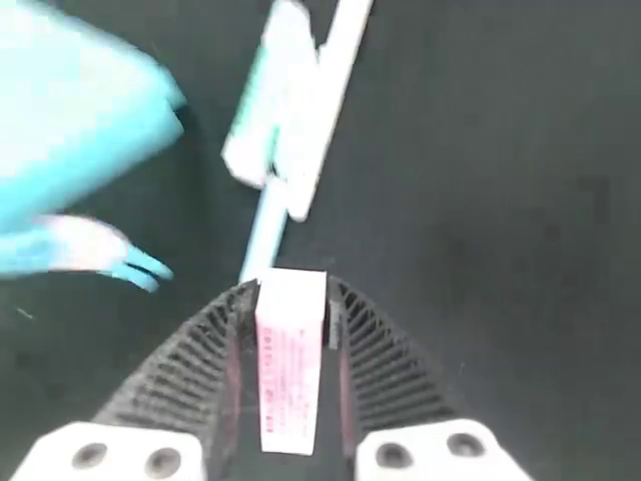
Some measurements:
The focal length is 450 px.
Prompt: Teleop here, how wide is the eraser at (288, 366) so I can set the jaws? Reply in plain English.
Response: Somewhere near 18 mm.

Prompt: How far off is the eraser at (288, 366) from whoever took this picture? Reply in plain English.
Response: 127 mm from the camera.

